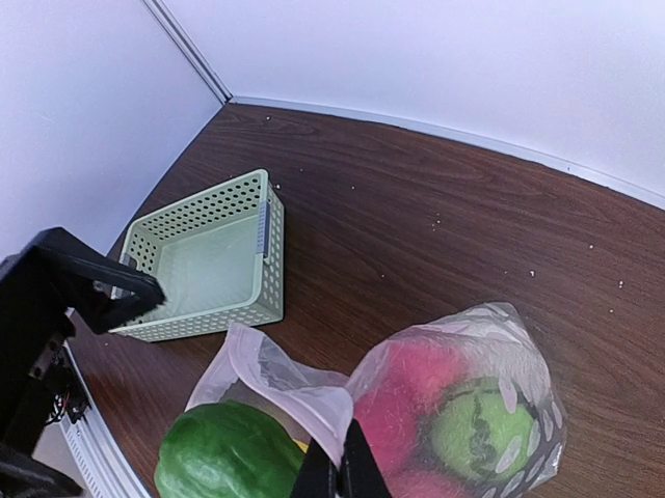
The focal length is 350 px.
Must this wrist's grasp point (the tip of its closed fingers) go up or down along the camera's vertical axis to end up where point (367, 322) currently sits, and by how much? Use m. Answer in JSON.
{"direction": "down", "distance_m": 0.034}

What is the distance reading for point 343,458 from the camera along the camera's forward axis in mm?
74

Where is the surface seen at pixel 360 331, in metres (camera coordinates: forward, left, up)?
(0.407, -0.026, -0.099)

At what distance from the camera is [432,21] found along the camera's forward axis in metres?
0.368

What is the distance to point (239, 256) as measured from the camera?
0.530 meters

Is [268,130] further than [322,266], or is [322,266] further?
[268,130]

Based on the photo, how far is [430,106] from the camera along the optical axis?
1.647 feet

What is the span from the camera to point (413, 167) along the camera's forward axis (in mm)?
497

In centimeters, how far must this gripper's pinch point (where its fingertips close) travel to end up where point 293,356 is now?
34.4

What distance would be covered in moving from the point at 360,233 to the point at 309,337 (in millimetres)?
153

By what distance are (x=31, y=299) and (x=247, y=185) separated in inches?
15.39

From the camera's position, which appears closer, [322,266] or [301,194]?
[322,266]

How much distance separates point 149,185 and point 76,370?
479 mm

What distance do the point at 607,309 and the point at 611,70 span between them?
0.265 m

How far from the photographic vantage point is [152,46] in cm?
65.8

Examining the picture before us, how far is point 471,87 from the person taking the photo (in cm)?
42.5

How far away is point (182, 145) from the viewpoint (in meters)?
0.827

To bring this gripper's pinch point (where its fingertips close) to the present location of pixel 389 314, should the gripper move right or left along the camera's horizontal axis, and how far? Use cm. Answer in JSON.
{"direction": "right", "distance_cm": 5.9}

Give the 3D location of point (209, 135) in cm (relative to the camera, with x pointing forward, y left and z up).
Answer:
(76.2, 30.0, 26.2)

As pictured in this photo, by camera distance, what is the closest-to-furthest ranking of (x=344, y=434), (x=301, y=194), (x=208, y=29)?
(x=344, y=434), (x=301, y=194), (x=208, y=29)

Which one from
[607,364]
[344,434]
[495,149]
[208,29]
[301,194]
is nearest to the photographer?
[344,434]

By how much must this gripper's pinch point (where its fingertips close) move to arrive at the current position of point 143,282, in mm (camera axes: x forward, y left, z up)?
(62, 97, 37)

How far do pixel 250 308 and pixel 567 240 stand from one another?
389 millimetres

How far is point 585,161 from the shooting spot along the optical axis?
0.394 m

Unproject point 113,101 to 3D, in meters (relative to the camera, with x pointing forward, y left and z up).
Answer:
(0.641, 0.508, 0.332)

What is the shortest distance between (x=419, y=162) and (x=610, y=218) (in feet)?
0.923

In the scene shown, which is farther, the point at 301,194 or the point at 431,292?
the point at 301,194
